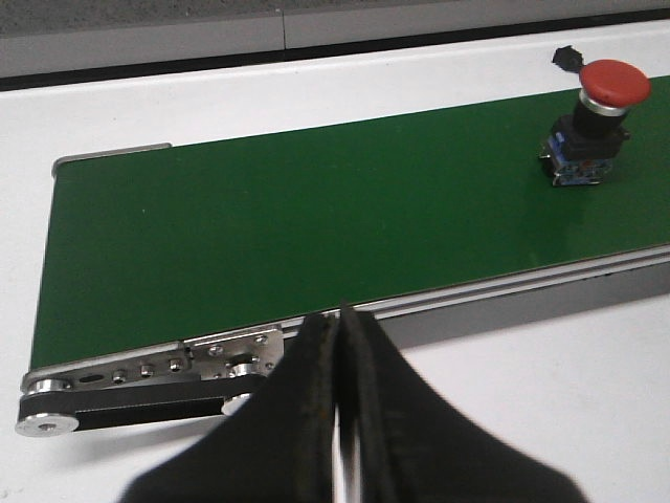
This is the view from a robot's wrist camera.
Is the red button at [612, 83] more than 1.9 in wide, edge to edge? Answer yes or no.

No

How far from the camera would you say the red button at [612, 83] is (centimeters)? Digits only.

28.3

